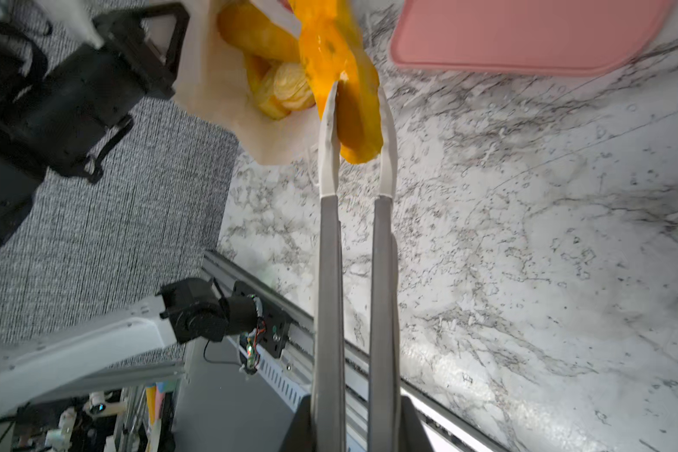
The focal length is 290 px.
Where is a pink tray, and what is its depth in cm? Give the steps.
Position in the image: (524, 36)
Edges: (392, 38), (652, 38)
Size in pixels = 652 - 392 = 260 px
Physical size ~ 26.8 cm
Depth = focal length * physical size / size in pixels = 290 * 26.8 / 260 = 29.9 cm
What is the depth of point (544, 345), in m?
0.24
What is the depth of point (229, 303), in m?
0.49
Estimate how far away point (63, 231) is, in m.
0.56
